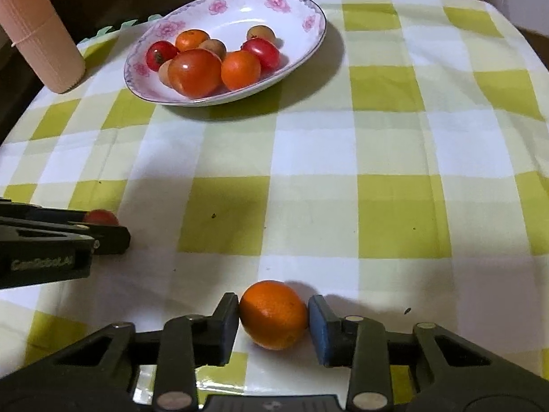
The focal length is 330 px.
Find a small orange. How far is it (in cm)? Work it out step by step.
Pixel: (272, 312)
Endpoints: (251, 286), (294, 342)
Span in the image = √((294 - 251)² + (342 - 286)²) = 71 px
Real span ≈ 3.1 cm
Distance = focal length × real span / span in the image = 330 × 3.1 / 71 = 14.4 cm
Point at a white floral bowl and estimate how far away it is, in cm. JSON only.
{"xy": [227, 14], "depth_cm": 30.3}
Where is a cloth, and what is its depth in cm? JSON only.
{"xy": [419, 169], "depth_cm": 20.2}
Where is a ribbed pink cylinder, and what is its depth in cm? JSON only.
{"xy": [44, 42], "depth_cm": 25.5}
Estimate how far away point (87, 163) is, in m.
0.258
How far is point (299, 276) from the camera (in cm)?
18.7
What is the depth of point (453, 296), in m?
0.163
